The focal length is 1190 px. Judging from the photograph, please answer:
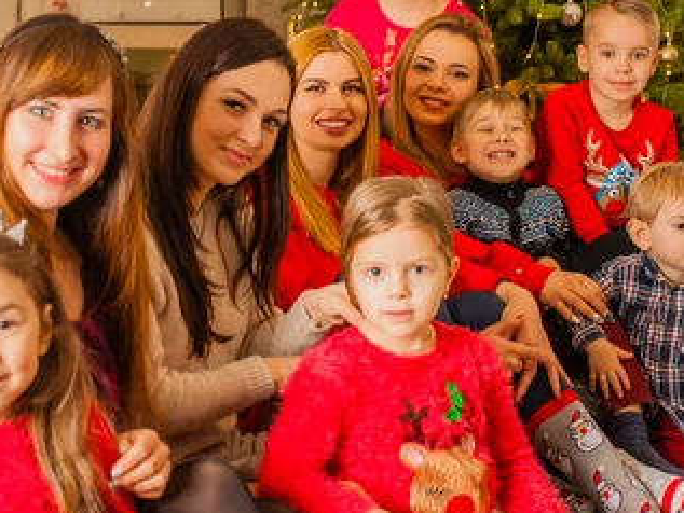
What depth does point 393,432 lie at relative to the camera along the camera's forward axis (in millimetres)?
1647

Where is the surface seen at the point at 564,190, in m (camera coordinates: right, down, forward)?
(0.53, -0.16, 2.93)

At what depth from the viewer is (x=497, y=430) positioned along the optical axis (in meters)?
1.77

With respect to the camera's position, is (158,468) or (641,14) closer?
(158,468)

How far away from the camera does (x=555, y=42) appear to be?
3.48 metres

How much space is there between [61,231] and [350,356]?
442 mm

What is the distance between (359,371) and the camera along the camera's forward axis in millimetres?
1679

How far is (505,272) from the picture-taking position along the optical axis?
2.57 metres

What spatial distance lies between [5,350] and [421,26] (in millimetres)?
1703

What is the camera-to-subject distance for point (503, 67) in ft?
11.9

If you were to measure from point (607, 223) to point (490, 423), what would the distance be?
129 centimetres

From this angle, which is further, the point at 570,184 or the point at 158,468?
the point at 570,184

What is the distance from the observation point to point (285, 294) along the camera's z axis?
7.09 ft

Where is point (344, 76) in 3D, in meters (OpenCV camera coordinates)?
(0.00, -0.33, 2.21)

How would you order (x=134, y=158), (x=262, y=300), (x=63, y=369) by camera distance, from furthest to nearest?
(x=262, y=300), (x=134, y=158), (x=63, y=369)

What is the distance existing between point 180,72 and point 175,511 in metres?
0.72

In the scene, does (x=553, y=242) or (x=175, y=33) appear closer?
(x=553, y=242)

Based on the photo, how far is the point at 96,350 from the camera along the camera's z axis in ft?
5.19

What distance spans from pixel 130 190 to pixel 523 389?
2.94 ft

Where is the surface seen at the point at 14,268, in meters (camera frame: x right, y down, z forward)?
(-0.36, 0.01, 1.27)

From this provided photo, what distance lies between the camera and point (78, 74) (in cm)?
147

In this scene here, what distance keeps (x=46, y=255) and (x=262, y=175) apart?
0.55 metres

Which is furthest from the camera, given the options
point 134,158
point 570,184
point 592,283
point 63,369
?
point 570,184
